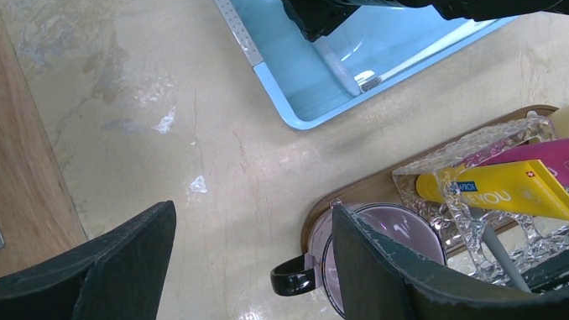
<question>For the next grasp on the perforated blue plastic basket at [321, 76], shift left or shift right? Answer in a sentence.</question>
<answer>In the photo, the perforated blue plastic basket at [321, 76] is found to the right of the gripper.</answer>
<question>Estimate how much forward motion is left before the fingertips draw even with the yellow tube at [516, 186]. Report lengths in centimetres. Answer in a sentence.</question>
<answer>The fingertips would draw even with the yellow tube at [516, 186] after a forward move of 4.8 centimetres.</answer>
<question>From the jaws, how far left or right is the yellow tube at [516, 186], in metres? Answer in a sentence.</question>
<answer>To line the gripper up with the yellow tube at [516, 186], it needs to move 0.157 metres to the right.</answer>
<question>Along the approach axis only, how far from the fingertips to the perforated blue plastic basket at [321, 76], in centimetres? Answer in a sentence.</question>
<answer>The approach depth from the fingertips to the perforated blue plastic basket at [321, 76] is about 22.5 centimetres.</answer>
